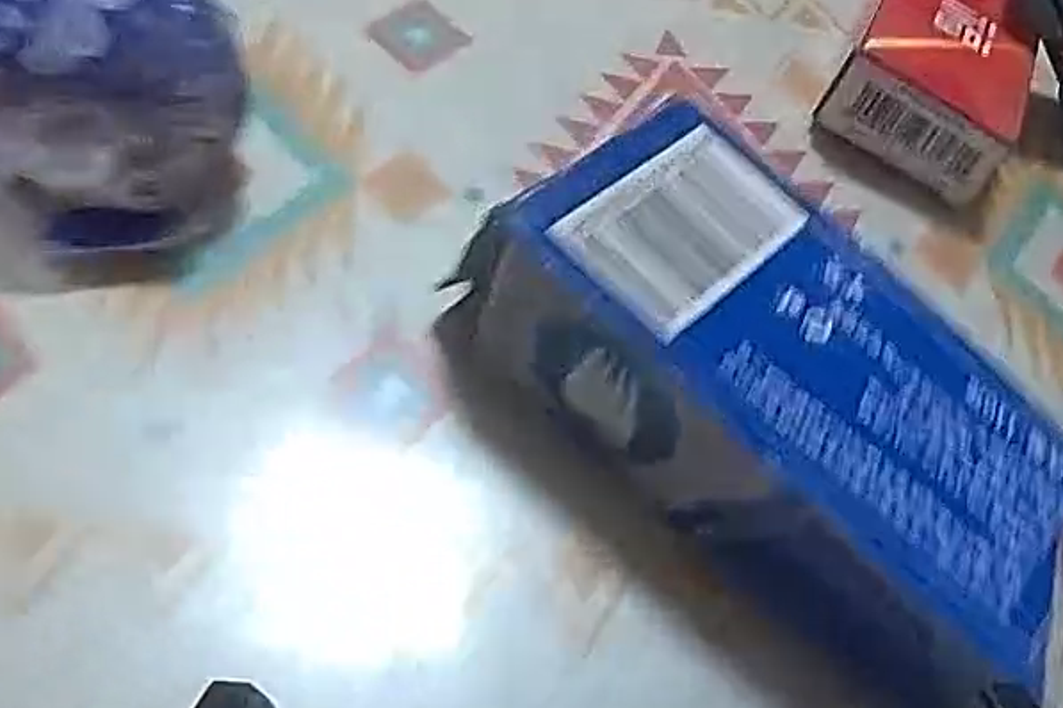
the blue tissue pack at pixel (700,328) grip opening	2.1 inches
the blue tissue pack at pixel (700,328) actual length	3.9 inches
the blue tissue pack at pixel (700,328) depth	6.2 inches
